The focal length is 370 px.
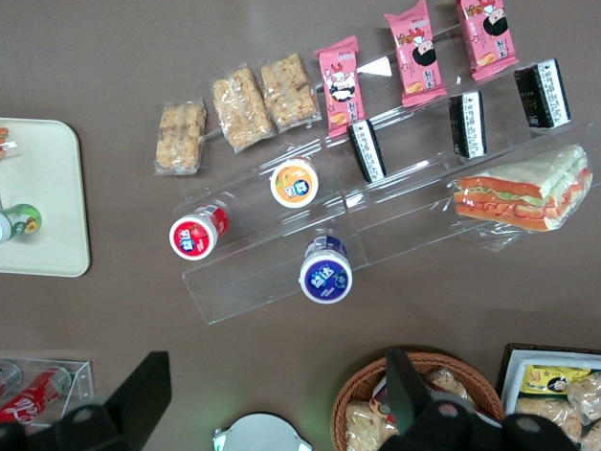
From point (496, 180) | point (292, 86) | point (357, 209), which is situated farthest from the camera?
point (357, 209)

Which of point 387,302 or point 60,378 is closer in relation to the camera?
point 387,302

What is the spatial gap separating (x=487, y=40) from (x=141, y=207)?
1.879 ft

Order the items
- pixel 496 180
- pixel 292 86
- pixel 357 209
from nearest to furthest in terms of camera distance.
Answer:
pixel 496 180 < pixel 292 86 < pixel 357 209

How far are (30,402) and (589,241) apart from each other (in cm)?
95.7

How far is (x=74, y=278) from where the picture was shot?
66.3cm

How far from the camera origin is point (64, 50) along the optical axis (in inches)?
22.51

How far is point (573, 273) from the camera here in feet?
1.966

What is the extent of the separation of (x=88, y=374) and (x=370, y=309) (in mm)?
549

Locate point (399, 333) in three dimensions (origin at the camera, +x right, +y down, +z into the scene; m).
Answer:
(0.175, 0.191, 0.646)

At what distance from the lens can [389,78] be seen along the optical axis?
1.790ft

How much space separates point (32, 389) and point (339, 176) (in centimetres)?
64.1

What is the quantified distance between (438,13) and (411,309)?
1.517ft

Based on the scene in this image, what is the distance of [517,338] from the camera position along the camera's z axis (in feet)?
2.077

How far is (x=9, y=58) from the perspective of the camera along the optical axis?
0.581 m

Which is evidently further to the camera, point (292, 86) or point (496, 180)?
point (292, 86)

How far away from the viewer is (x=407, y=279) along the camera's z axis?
622 millimetres

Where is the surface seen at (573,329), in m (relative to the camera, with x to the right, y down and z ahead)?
(0.470, 0.180, 0.622)

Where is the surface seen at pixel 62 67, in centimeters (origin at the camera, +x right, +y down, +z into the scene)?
(-37.3, -24.8, 57.8)

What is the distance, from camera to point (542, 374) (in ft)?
1.966

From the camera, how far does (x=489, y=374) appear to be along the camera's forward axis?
65.3cm

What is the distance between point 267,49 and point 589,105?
19.09 inches
